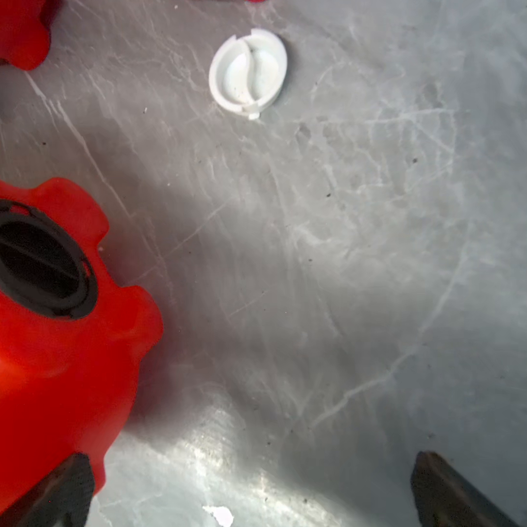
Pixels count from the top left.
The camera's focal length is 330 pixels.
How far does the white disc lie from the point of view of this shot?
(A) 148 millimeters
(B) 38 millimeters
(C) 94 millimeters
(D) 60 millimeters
A
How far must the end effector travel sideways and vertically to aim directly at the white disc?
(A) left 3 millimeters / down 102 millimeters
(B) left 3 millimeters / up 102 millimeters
B
